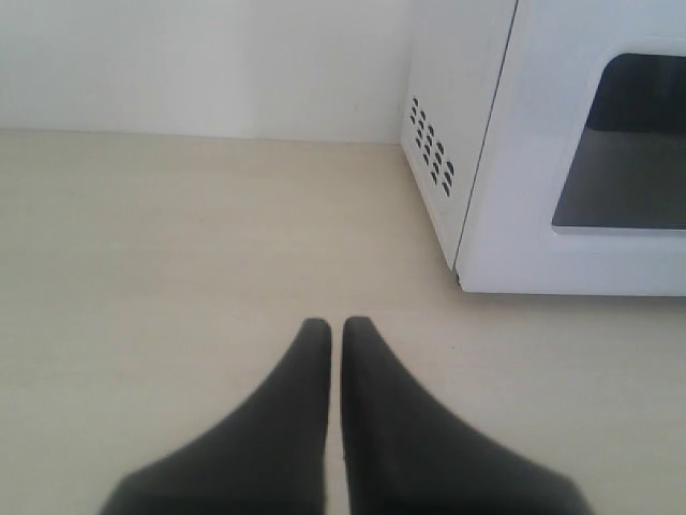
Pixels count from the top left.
Can you tell how far pixel 370,101 is from the camera?
a: 39.3 centimetres
b: 96.3 centimetres
c: 25.1 centimetres
d: 61.5 centimetres
d: 61.5 centimetres

What distance separates pixel 592,89 from the camera?
a: 30.1 centimetres
b: 18.2 centimetres
c: 11.0 centimetres
a: 30.1 centimetres

Roughly how far is pixel 116,476 from pixel 592,89 in the actual scene?
a: 52.1 centimetres
b: 21.7 centimetres
c: 33.6 centimetres
c: 33.6 centimetres

Is pixel 107,387 more than 17 centimetres from where the picture was taken?
a: Yes
b: No
a: Yes

Now determine: pixel 389,67 or pixel 116,476, which is farther from the camera?
a: pixel 116,476
b: pixel 389,67
b: pixel 389,67

